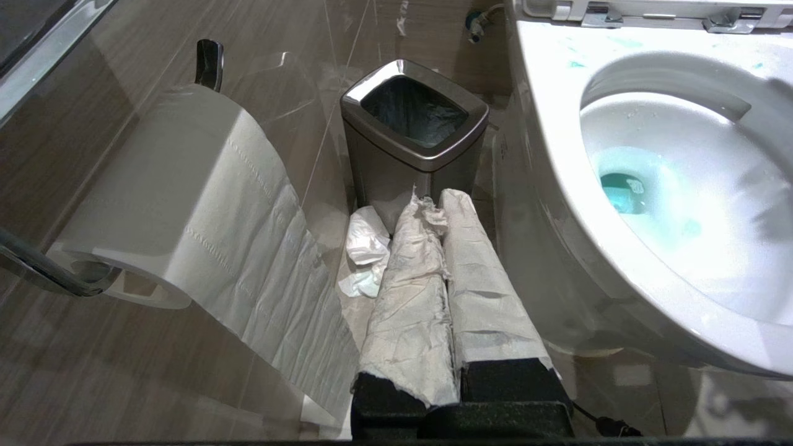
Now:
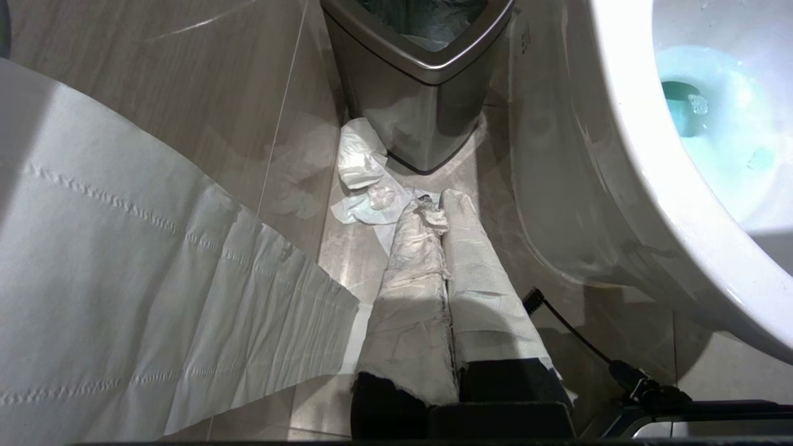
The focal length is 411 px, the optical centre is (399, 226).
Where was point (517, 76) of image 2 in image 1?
[499, 176]
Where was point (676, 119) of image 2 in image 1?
[625, 201]
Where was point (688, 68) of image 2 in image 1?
[626, 163]
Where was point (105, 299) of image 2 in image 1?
[238, 221]
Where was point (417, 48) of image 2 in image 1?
[416, 145]
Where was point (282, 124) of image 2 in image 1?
[306, 199]
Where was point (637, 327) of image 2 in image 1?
[625, 397]
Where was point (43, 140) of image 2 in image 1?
[232, 130]
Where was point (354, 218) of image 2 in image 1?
[359, 292]
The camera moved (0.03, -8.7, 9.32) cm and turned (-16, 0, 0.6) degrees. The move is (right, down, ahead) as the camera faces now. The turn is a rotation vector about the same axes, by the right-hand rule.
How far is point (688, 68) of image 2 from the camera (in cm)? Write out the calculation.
In image 1: (626, 163)
Lens distortion: small
Corrected for the turn = (626, 163) rotated by (16, 0, -0.6) degrees = (645, 34)
Disparity in x = 645 - 688 = -43 px
Pixels from centre = 645 - 399 = 246 px
Depth = (focal length * move right - pixels from centre * move ahead) / disparity = (411 * 0.03 - 246 * 9.32) / (-43) = (12.33 - 2292.72) / (-43) = -2280.39 / (-43) = 53.0 cm
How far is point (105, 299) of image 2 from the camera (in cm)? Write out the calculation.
In image 1: (238, 221)
Lens distortion: small
Corrected for the turn = (238, 221) rotated by (16, 0, -0.6) degrees = (230, 105)
Disparity in y = 105 - 299 = -194 px
Pixels from centre = 105 - 226 = -121 px
Depth = (focal length * move down - pixels from centre * move ahead) / disparity = (411 * (-8.7) - (-121) * 9.32) / (-194) = (-3575.7 - (-1127.72)) / (-194) = -2447.98 / (-194) = 12.6 cm
